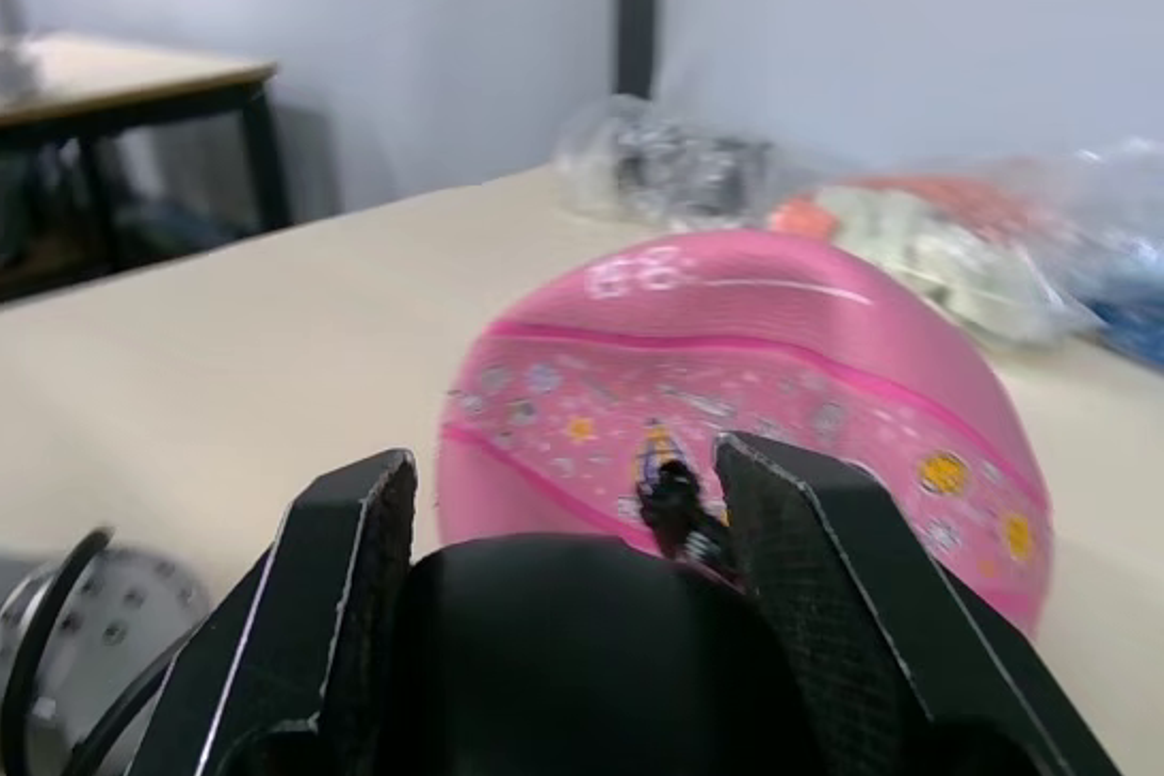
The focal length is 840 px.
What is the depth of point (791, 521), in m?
0.076
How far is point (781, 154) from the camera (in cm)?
69.2
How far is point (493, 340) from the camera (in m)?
0.267
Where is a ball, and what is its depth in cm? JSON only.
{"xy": [762, 414], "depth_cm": 22.6}
